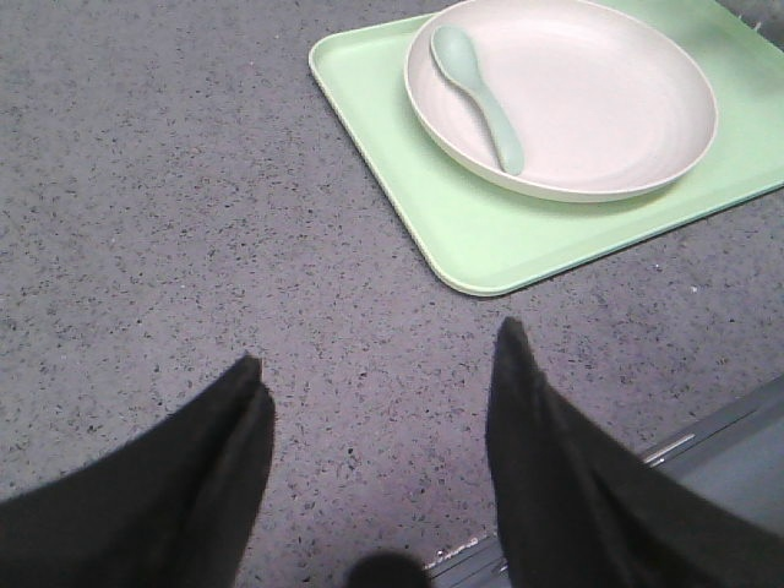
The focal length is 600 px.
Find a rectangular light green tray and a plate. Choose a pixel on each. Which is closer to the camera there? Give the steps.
Rectangular light green tray: pixel (491, 239), depth ≈ 38.0 cm
Plate: pixel (610, 107), depth ≈ 46.1 cm
Comparison: 38.0 < 46.1
Closer: rectangular light green tray
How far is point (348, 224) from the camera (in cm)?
38.2
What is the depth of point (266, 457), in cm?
10.9
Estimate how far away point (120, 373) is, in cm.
31.5
